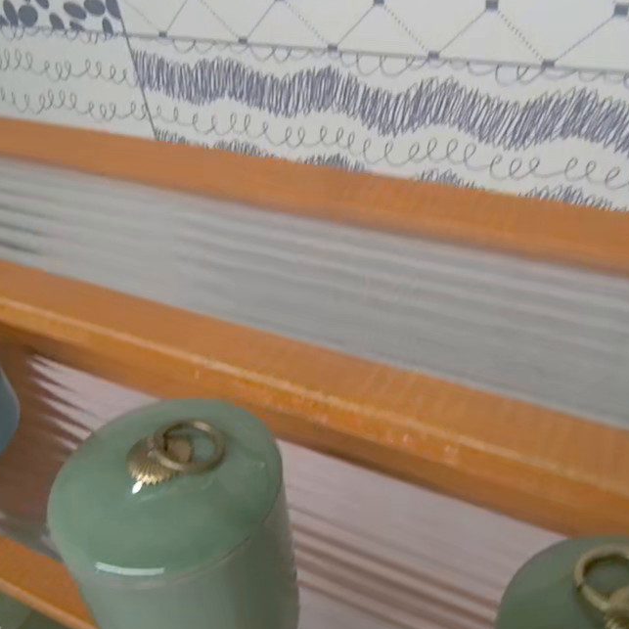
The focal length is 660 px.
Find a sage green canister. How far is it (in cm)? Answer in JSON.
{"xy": [167, 510], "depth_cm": 20.9}
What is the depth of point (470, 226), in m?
0.22
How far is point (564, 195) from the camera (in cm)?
41.6
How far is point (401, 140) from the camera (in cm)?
44.1
